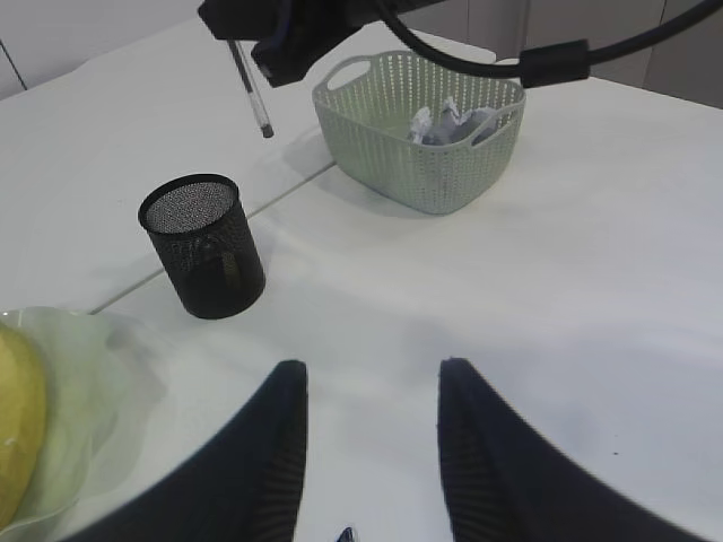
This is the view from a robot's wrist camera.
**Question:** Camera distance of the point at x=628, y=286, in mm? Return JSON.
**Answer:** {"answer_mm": 479}

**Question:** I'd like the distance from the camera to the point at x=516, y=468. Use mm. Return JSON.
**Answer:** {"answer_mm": 77}

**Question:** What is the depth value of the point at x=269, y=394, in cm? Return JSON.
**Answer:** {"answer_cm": 10.0}

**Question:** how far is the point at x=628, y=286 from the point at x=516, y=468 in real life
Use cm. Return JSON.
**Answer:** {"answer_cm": 45.1}

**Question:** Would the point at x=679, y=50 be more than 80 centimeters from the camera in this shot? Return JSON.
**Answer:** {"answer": true}

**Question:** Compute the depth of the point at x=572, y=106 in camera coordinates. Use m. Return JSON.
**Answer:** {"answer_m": 0.709}

